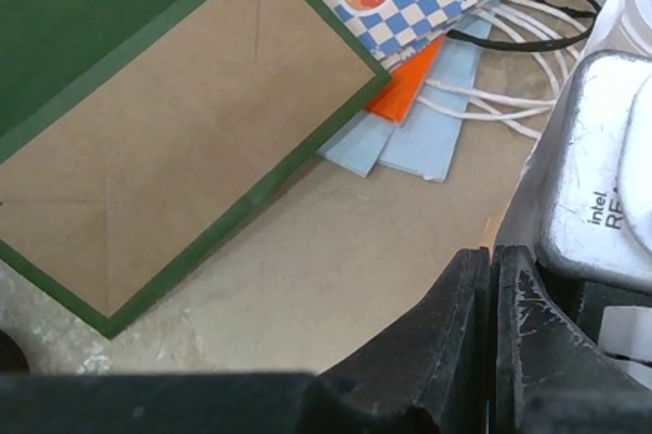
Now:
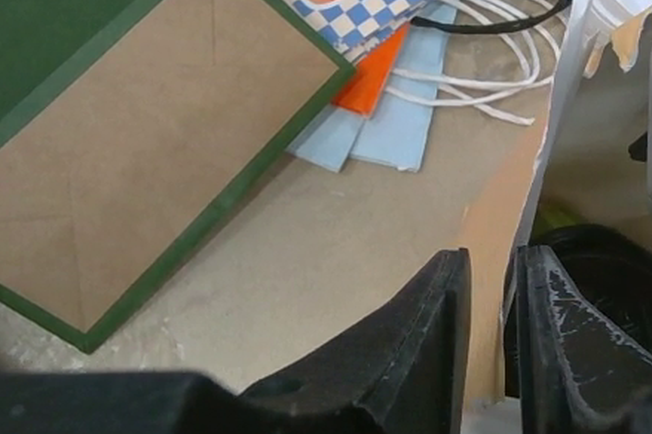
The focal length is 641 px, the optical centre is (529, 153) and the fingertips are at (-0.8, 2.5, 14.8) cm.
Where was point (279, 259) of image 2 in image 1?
[302, 258]
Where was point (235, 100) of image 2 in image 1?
[272, 99]
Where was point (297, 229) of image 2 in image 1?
[322, 230]
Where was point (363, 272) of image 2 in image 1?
[382, 277]
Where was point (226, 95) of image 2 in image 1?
[264, 94]
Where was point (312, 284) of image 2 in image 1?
[332, 286]
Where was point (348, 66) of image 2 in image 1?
[383, 73]
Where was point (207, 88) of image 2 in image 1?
[246, 85]
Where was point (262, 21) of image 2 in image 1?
[304, 24]
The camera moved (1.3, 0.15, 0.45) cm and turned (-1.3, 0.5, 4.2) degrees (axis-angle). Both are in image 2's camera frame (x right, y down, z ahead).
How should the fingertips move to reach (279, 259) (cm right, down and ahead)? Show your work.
Same point in image 1: (302, 258)
Lens distortion: small
Without the rotation = (302, 258) rotated by (1.3, -0.5, -4.2) degrees = (304, 260)
Parallax in x = 304 - 279 = 25 px
Pixels from centre = 304 - 529 = -225 px
Depth = (focal length * move right - pixels from centre * move ahead) / parallax = (641 * 1.3 - (-225) * 0.45) / 25 = (833.3 - (-101.25)) / 25 = 934.55 / 25 = 37.4 cm
Right of the camera = (x - centre x) * depth / focal length = (279 - 529) * 37.4 / 641 = -14.6 cm
Down from the camera = (y - centre y) * depth / focal length = (259 - 153) * 37.4 / 641 = 6.2 cm
From the fingertips = (right, down, depth) - fingertips = (-14.6, 6.2, 37.4) - (-0.8, 2.5, 14.8) = (-13.8, 3.7, 22.6) cm
Would the fingertips close on that exact spot? no
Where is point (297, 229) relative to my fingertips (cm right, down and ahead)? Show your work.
Same point in image 1: (322, 230)
Lens distortion: small
Without the rotation = (322, 230) rotated by (1.3, -0.5, -4.2) degrees = (322, 231)
Parallax in x = 322 - 297 = 25 px
Pixels from centre = 322 - 529 = -207 px
Depth = (focal length * move right - pixels from centre * move ahead) / parallax = (641 * 1.3 - (-207) * 0.45) / 25 = (833.3 - (-93.15)) / 25 = 926.45 / 25 = 37.1 cm
Right of the camera = (x - centre x) * depth / focal length = (297 - 529) * 37.1 / 641 = -13.4 cm
Down from the camera = (y - centre y) * depth / focal length = (229 - 153) * 37.1 / 641 = 4.4 cm
From the fingertips = (right, down, depth) - fingertips = (-13.4, 4.4, 37.1) - (-0.8, 2.5, 14.8) = (-12.6, 1.9, 22.3) cm
Would the fingertips close on that exact spot? no
